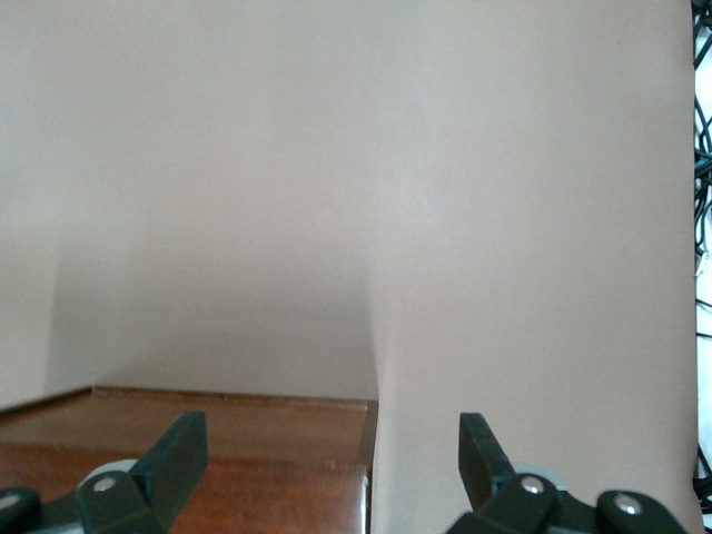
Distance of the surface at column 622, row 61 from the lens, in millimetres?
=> 514 millimetres
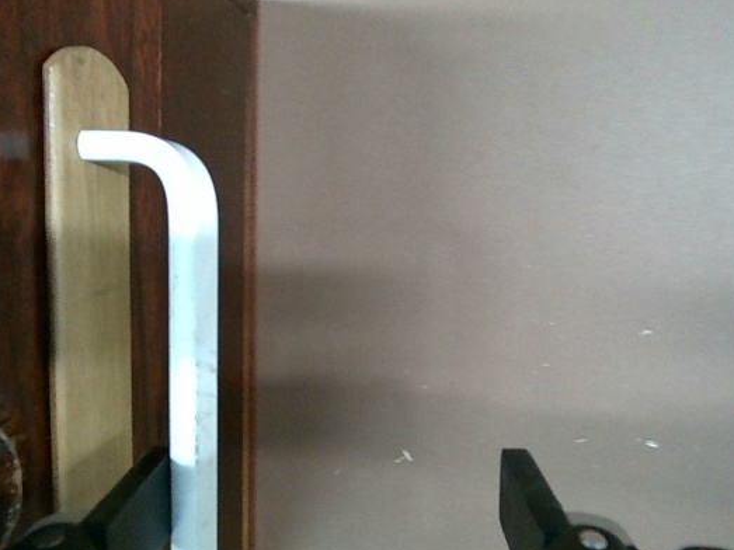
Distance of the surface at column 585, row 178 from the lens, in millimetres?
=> 254 millimetres
